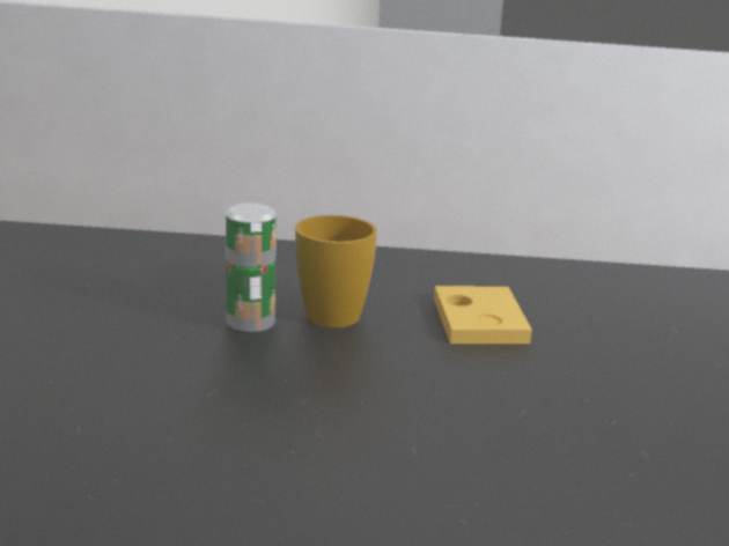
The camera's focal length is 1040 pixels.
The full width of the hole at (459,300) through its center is 3.3 centimeters.
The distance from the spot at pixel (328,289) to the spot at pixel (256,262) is 8.5 centimeters.
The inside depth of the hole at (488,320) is 0.3 centimeters.
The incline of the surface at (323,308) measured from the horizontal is 78 deg.
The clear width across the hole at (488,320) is 3.3 centimeters.
